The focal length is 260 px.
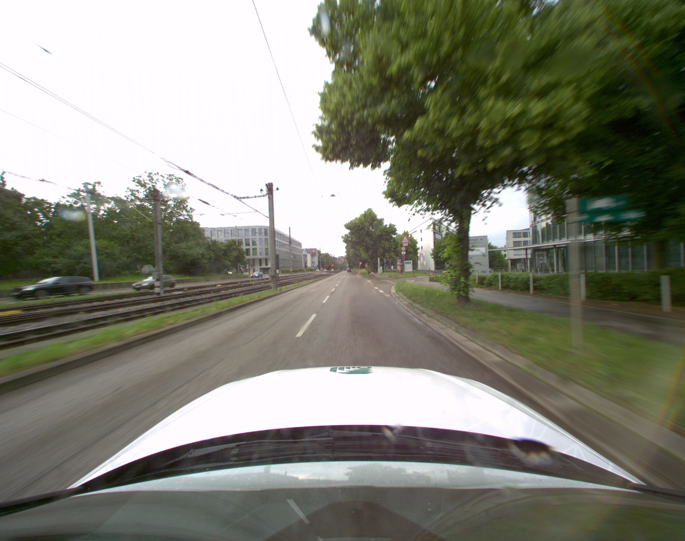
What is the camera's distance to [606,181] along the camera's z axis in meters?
7.08

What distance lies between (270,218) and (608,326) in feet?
58.2

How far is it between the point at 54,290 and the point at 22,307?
881 cm

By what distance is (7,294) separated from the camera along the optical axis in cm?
1963

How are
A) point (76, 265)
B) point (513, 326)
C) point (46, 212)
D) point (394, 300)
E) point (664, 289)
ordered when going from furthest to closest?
point (46, 212)
point (76, 265)
point (394, 300)
point (664, 289)
point (513, 326)

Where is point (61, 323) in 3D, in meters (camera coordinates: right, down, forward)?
(-10.02, 1.87, 8.97)

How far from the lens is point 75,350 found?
465 centimetres

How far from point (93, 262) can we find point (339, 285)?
99.0 ft

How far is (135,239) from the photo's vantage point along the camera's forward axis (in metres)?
36.4

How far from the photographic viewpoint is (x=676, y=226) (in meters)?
6.38

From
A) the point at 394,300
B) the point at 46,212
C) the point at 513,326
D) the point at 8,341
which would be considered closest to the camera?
the point at 513,326

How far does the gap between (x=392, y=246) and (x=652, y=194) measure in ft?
101

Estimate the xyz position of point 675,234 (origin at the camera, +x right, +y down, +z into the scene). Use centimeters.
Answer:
(826, -85, 646)

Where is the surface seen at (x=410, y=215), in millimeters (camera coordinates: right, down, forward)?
(2230, -1865, 9003)

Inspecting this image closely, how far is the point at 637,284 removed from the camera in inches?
320

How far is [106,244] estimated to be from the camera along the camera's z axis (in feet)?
106

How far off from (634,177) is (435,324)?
7075 millimetres

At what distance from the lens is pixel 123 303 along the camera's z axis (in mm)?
14427

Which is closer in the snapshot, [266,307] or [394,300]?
[266,307]

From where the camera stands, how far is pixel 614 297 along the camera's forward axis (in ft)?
29.2

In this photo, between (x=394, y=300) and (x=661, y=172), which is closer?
(x=661, y=172)

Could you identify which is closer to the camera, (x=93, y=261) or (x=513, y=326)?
(x=513, y=326)

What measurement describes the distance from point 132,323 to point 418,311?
8.99 m
